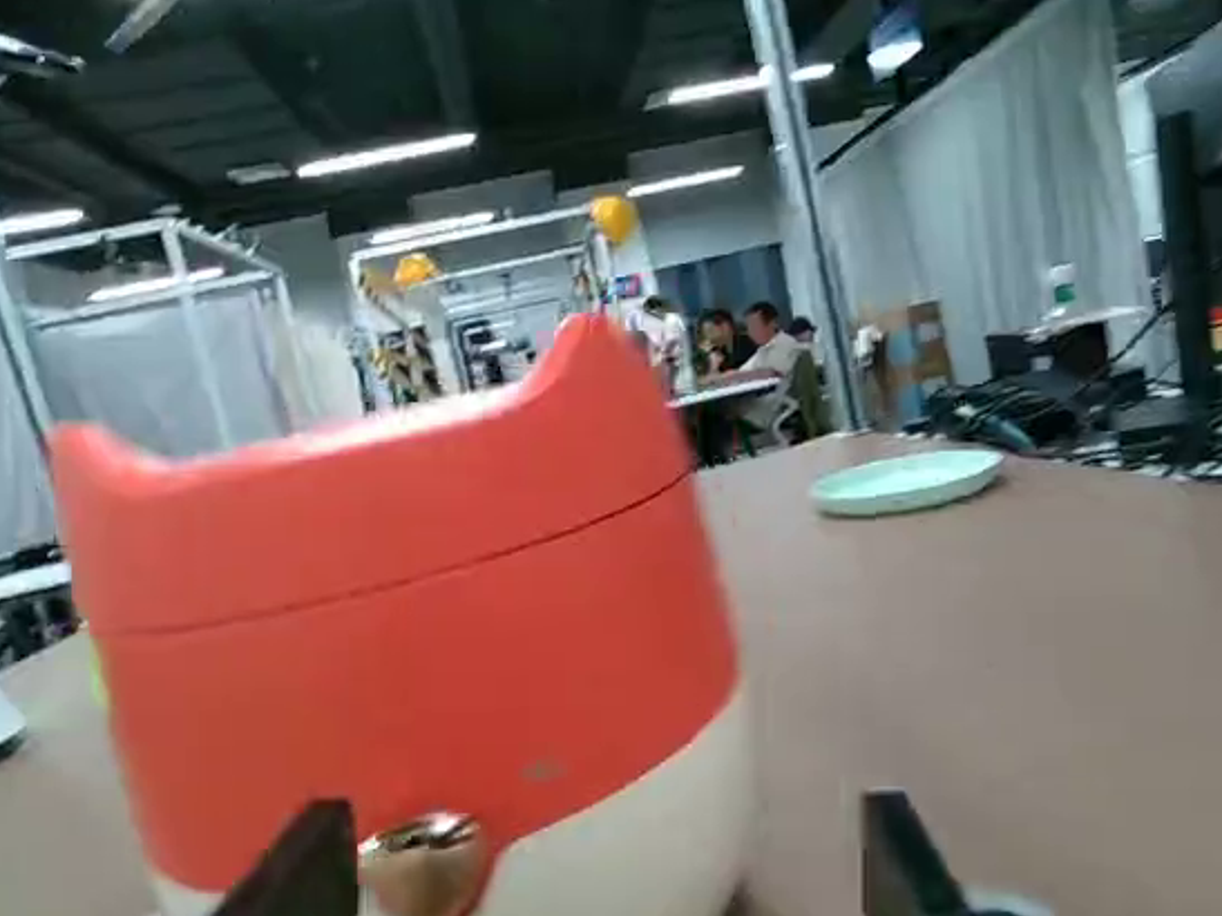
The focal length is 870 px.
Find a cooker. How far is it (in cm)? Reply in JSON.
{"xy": [427, 695], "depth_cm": 18.5}
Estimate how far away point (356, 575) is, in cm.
17.9
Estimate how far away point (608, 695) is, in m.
0.204
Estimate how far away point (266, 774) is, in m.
0.184
